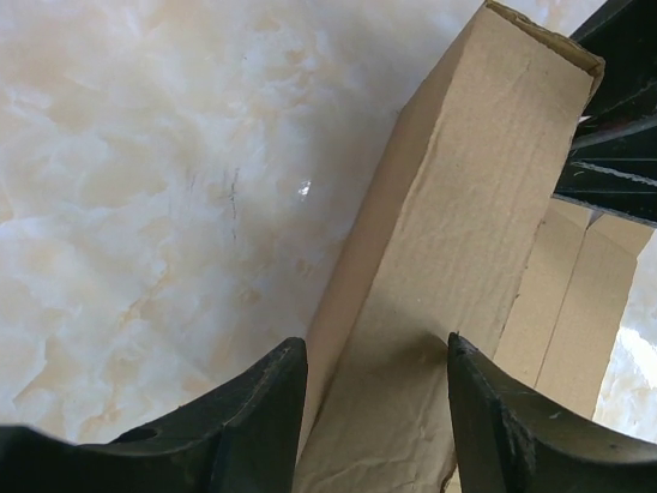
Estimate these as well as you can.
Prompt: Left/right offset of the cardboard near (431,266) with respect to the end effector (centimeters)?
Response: right by 1.8

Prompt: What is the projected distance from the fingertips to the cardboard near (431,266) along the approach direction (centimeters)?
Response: 2.0

